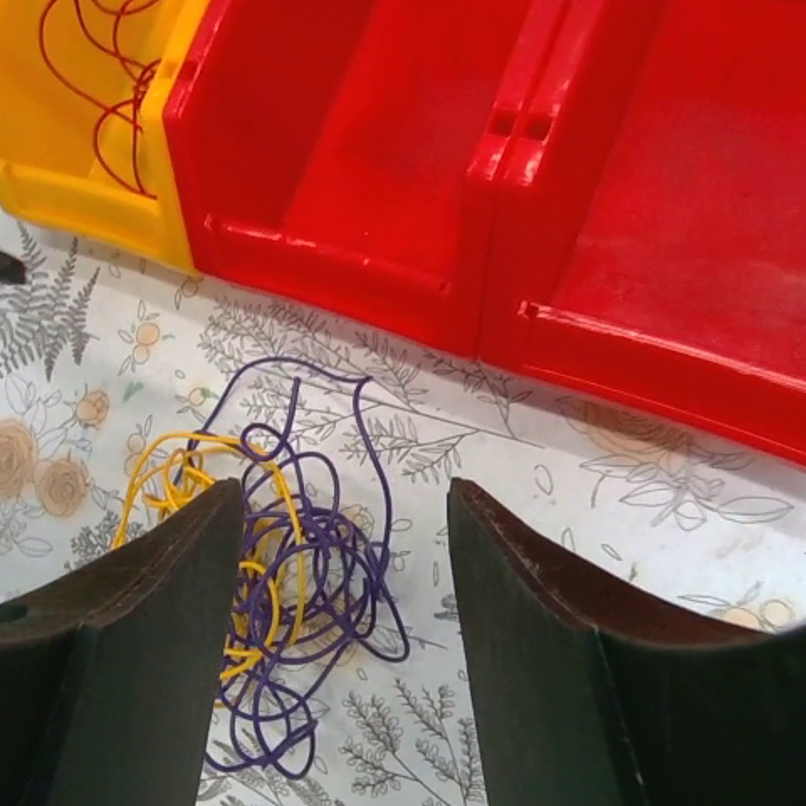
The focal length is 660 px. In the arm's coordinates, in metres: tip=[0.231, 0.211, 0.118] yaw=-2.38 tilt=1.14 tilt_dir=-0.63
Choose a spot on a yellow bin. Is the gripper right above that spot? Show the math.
Yellow bin: at (31, 125)
Spot straight below the gripper: (447, 523)
Gap right in the picture ≈ -0.175 m
Gap up in the picture ≈ 0.179 m
Picture right, in the arm's axes = (cos(yaw), sin(yaw)) = (cos(-2.38), sin(-2.38)) = (-0.724, -0.690)
Picture up, in the arm's axes = (-sin(yaw), cos(yaw)) = (0.690, -0.724)
Move = gap right · picture right + gap up · picture up = -0.175 · (-0.724, -0.690) + 0.179 · (0.690, -0.724) = (0.250, -0.009) m
New position = tip + move = (0.231, 0.211) + (0.250, -0.009) = (0.481, 0.202) m
Distance to move = √(0.250² + (-0.009)²) = 0.250 m
Lined up (within 0.02 m)? 0.250 ≥ 0.02, so no
